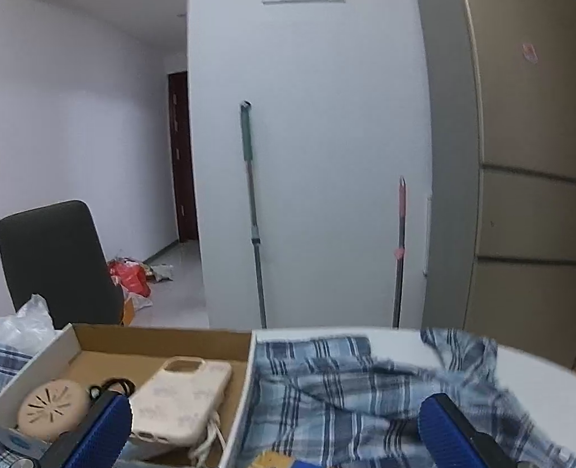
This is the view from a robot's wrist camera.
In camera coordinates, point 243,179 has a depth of 134.8 cm.
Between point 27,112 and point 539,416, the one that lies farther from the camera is point 27,112.
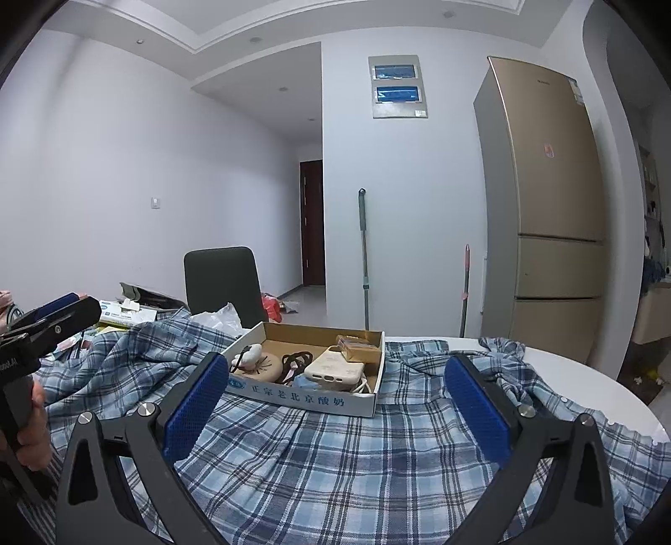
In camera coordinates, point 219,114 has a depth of 206.3 cm.
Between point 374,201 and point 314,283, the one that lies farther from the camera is point 314,283.
